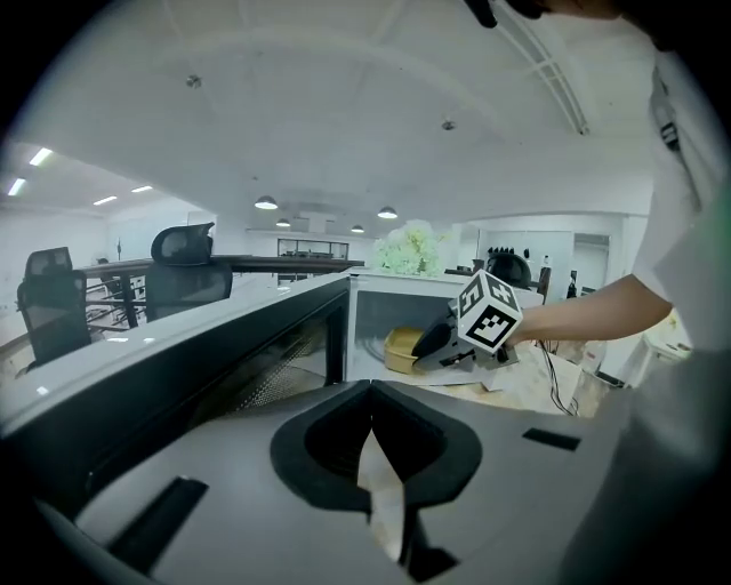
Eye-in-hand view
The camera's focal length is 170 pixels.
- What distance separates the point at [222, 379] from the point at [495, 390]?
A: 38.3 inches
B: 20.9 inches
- B
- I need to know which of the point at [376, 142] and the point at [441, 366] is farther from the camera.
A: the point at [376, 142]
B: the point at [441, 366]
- A
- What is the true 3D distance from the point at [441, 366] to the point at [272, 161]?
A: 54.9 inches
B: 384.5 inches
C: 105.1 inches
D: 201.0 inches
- D
